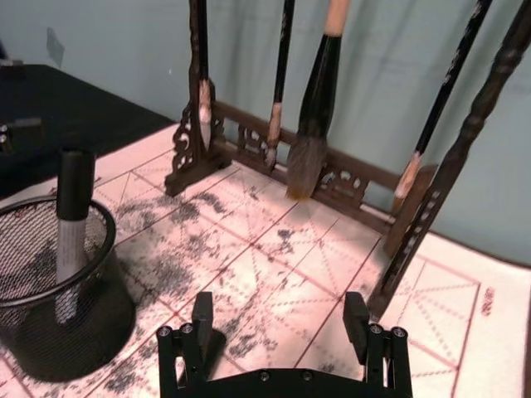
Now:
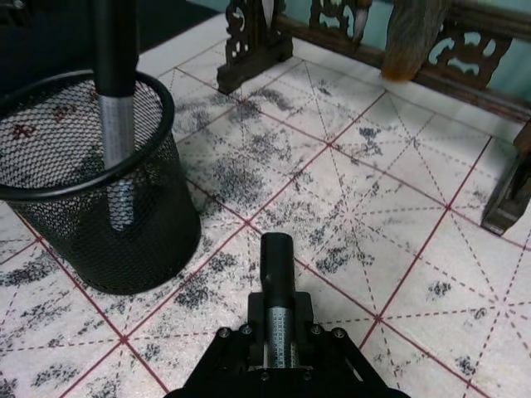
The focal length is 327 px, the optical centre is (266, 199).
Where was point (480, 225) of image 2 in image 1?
hidden
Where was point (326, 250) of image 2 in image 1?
[239, 337]
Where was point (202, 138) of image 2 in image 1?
[147, 236]
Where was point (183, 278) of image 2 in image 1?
[115, 365]
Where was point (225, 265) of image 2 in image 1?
[152, 352]
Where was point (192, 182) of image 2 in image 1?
[134, 276]
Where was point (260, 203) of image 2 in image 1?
[189, 296]
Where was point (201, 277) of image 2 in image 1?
[130, 363]
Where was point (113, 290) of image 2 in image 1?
[49, 378]
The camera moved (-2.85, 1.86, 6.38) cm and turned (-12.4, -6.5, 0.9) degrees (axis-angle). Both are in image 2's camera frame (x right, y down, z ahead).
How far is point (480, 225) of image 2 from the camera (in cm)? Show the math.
Match in image 1: hidden, so can't triangulate
Depth ≈ 21.8 cm
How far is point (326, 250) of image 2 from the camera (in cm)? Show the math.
Match in image 1: (239, 337)
Lens distortion: small
Without the rotation = (239, 337) rotated by (12.4, 6.5, -0.9) degrees = (278, 259)
Parallax in x = 278 − 326 = -48 px
Pixels from centre = 278 − 266 = 12 px
Depth = (focal length × move right − pixels from centre × move ahead) ÷ parallax = (327 × (-2.85) − 12 × 6.38) ÷ (-48) = (-931.95 − 76.56) ÷ (-48) = -1008.51 ÷ (-48) = 21.0 cm
